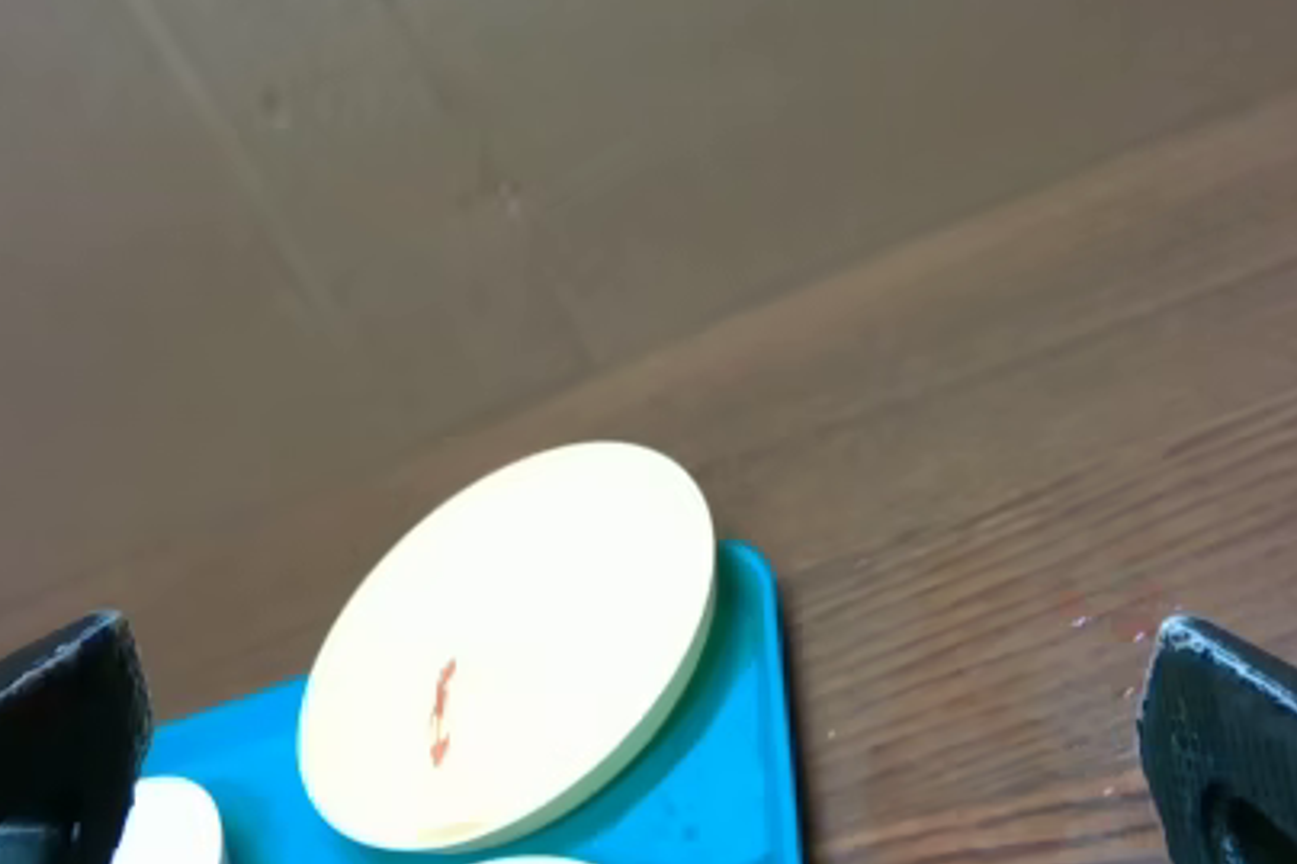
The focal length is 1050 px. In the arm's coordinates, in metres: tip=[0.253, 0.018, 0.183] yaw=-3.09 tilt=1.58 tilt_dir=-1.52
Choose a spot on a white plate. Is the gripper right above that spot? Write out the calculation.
White plate: at (515, 637)
Spot straight below the gripper: below the image
Offset right in the image ~ -0.154 m
Offset up in the image ~ 0.264 m
Image right, in the arm's axes = (cos(yaw), sin(yaw)) = (cos(-3.09), sin(-3.09)) = (-0.999, -0.052)
Image up, in the arm's axes = (-sin(yaw), cos(yaw)) = (0.052, -0.999)
Move = offset right * image right + offset up * image up = -0.154 * (-0.999, -0.052) + 0.264 * (0.052, -0.999) = (0.168, -0.256) m
New position = tip + move = (0.253, 0.018) + (0.168, -0.256) = (0.421, -0.238) m
Distance to move = sqrt(0.168**2 + (-0.256)**2) = 0.306 m
Lined up (within 0.02 m)? 0.306 >= 0.02, so no
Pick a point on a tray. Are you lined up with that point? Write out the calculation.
Tray: at (695, 811)
Spot straight below the gripper: below the image
Offset right in the image ~ -0.079 m
Offset up in the image ~ 0.159 m
Image right, in the arm's axes = (cos(yaw), sin(yaw)) = (cos(-3.09), sin(-3.09)) = (-0.999, -0.052)
Image up, in the arm's axes = (-sin(yaw), cos(yaw)) = (0.052, -0.999)
Move = offset right * image right + offset up * image up = -0.079 * (-0.999, -0.052) + 0.159 * (0.052, -0.999) = (0.087, -0.155) m
New position = tip + move = (0.253, 0.018) + (0.087, -0.155) = (0.340, -0.137) m
Distance to move = sqrt(0.087**2 + (-0.155)**2) = 0.178 m
Lined up (within 0.02 m)? 0.178 >= 0.02, so no
